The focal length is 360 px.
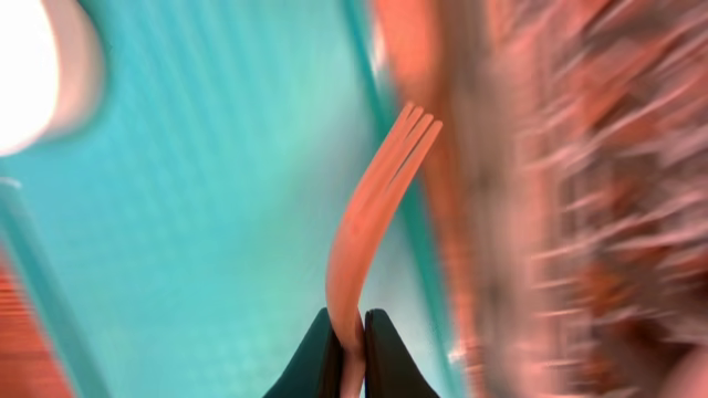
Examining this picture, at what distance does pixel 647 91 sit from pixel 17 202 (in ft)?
1.387

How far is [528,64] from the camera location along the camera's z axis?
0.180m

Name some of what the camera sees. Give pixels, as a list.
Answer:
- fork (376,199)

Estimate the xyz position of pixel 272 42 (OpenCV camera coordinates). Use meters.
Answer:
(-0.047, -0.094, 0.217)

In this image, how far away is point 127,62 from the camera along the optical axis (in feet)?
0.770

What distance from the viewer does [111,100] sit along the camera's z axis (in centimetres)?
24.3

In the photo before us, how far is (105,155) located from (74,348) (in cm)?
17.3

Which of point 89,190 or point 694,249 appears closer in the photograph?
point 694,249

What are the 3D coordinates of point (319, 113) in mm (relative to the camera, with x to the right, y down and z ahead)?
(-19, -52, 221)

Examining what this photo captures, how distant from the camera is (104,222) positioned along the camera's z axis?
0.266 m

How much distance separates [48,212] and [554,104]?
0.353 metres

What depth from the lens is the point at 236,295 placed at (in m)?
0.261

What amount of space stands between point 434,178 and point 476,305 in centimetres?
8.6

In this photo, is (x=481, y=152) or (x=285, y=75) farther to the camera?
(x=285, y=75)

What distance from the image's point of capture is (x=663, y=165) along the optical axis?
17.9 centimetres

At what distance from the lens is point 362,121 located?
21.7cm

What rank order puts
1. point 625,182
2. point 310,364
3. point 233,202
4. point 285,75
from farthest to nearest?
1. point 233,202
2. point 285,75
3. point 625,182
4. point 310,364

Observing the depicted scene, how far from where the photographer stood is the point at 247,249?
9.88 inches
